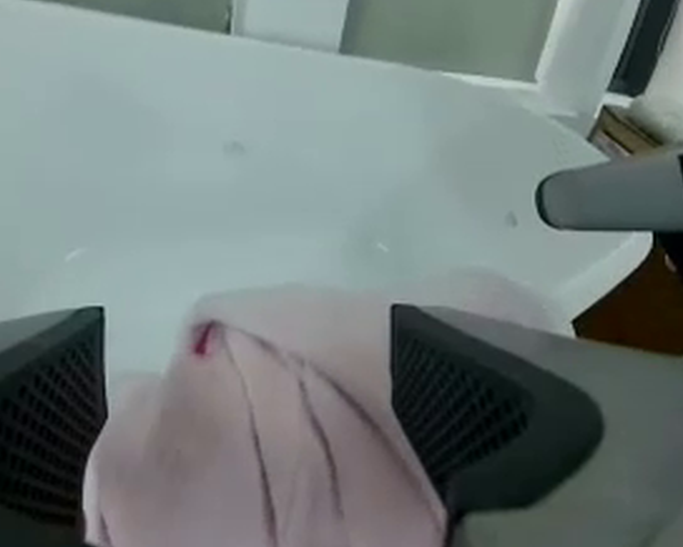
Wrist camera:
The actual distance between point [568, 134] and point [292, 267] is close to 0.605 metres.
The actual distance between point [440, 224] and point [448, 46] is close to 0.515 metres.
The actual distance between point [503, 23] and point [6, 287] is close to 1.351 metres.
For point [6, 287] versus point [568, 134], closer to the camera is point [6, 287].
From where the picture was taken, point [448, 46] is about 0.921 metres away.
The z-distance from the camera to point [503, 23] is 0.926 metres.
The camera depth at point [292, 267] is 0.815 metres.
